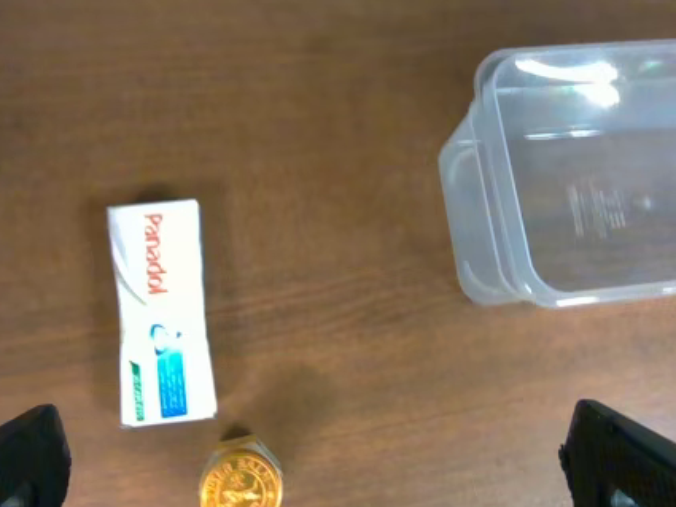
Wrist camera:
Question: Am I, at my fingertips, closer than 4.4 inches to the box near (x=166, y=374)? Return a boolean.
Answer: false

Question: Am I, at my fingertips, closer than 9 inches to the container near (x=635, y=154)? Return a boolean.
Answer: false

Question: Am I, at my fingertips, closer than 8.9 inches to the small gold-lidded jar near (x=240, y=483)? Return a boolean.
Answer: true

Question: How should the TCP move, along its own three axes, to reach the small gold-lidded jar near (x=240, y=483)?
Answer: 1.5 inches left; 5.5 inches down; 4.1 inches forward

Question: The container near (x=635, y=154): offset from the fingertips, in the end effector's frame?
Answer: 9.0 inches right; 1.2 inches down; 11.6 inches forward

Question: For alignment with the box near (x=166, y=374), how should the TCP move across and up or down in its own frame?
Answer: 3.2 inches left; 4.3 inches down

